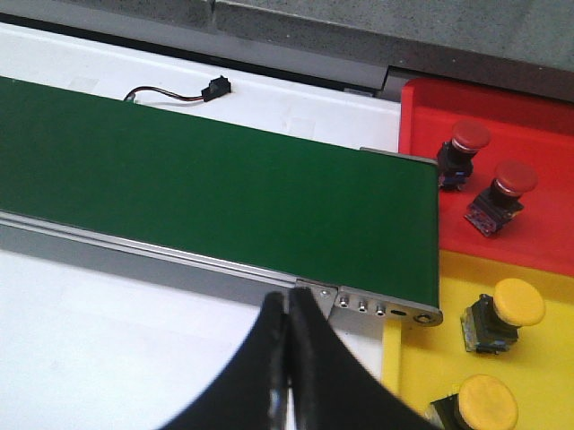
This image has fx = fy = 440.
> would the red tray located at (x=531, y=129) travel farther from the camera or closer to it on its way to the yellow button located at (x=487, y=403)?
closer
> From the camera's view, compared with the yellow tray located at (x=427, y=363), is the red tray located at (x=531, y=129) right or left?
right
> Determine whether the red dome-capped push button located at (x=471, y=136) is down or up from the yellow button located at (x=487, y=403) in the image.
up
> Toward the yellow tray located at (x=427, y=363), does the red dome-capped push button located at (x=471, y=136) need to move up or down in the image?
down
> Is the red dome-capped push button located at (x=471, y=136) narrow enough to fit in the gripper, which opens to 0.02 m? Return a boolean.
false
> Imagine the robot picked up the yellow button located at (x=487, y=403) and placed it at the red dome-capped push button located at (x=471, y=136). Would it have moved the object closer to the camera or farther from the camera?
farther
> Should the yellow tray located at (x=427, y=363) go down or up in the frame in order to reach the red tray located at (x=531, y=129)?
up
